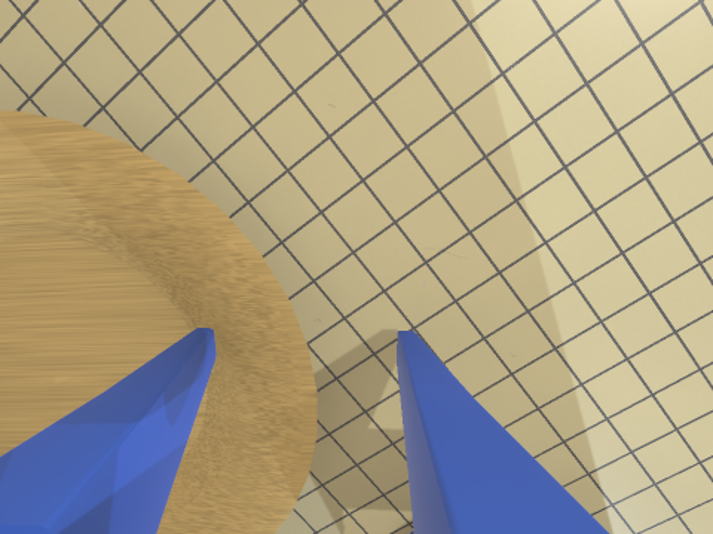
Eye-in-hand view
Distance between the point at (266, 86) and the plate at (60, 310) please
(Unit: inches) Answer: 3.1 inches.
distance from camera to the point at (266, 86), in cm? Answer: 12.0 centimeters.
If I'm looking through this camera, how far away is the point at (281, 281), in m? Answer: 0.136 meters.
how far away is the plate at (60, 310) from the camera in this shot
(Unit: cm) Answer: 13.7 centimeters.
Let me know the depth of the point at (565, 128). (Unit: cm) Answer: 12.0 centimeters.
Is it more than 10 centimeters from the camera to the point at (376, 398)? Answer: Yes.
